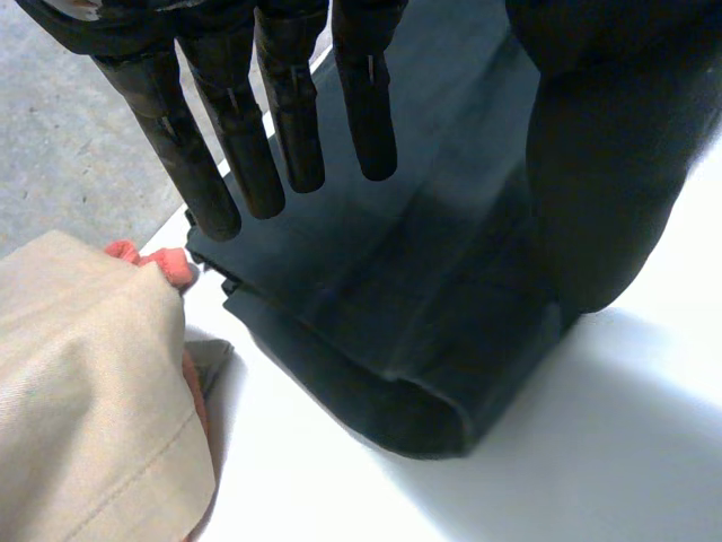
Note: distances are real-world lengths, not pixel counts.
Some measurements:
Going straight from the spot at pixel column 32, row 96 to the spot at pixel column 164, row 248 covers 15 in.
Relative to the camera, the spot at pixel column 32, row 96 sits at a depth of 22 in.
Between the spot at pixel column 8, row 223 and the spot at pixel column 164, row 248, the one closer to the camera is the spot at pixel column 164, row 248.
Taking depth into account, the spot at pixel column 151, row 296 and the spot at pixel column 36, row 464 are 3 in apart.
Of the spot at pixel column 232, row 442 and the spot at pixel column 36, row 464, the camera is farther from the spot at pixel column 232, row 442.
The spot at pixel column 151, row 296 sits 7 in from the camera.
